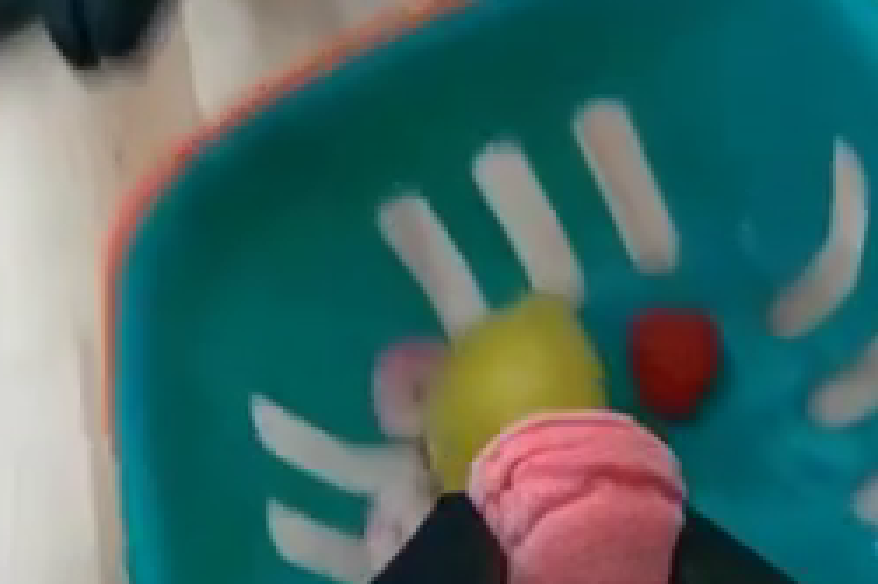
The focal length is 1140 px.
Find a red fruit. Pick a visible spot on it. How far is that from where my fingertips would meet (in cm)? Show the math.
Where the fingertips would meet: pixel (559, 544), depth ≈ 11.0 cm
Red fruit: pixel (673, 333), depth ≈ 27.4 cm
Ahead = object depth - fingertip depth = 27.4 - 11.0 = 16.4 cm
Right of the fingertips ≈ 4.3 cm
Down from the fingertips ≈ -2.2 cm
Straight-line distance = sqrt(ahead^2 + right^2 + down^2) = sqrt(16.4^2 + 4.3^2 + (-2.2)^2) = 17.1 cm
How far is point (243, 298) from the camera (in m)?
0.254
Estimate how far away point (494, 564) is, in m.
0.089
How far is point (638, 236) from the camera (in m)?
0.294
